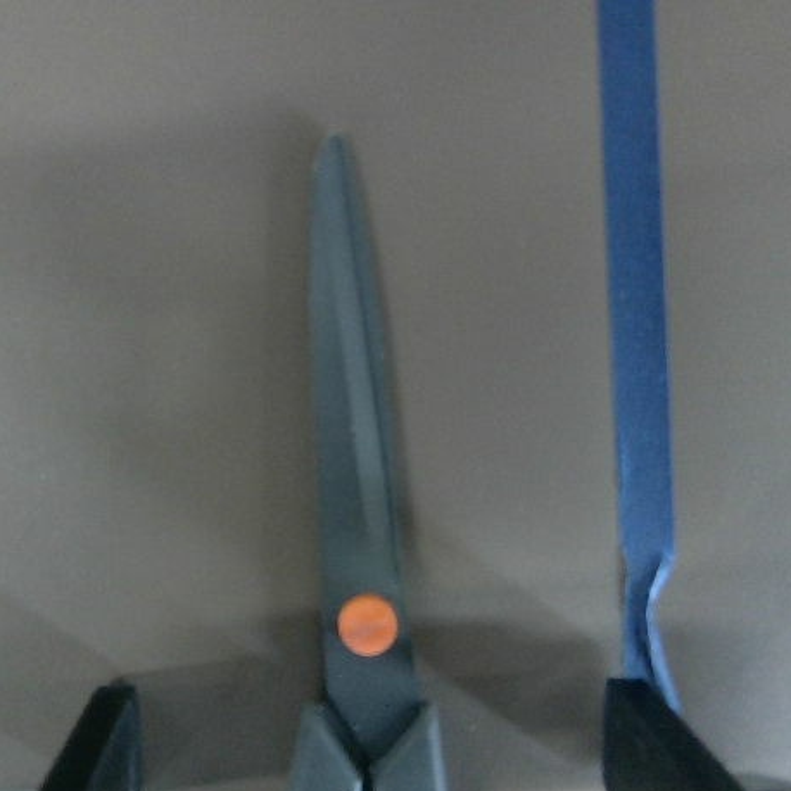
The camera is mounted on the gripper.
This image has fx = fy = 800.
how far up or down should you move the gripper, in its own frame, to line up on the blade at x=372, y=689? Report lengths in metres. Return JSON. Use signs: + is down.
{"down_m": -0.013}
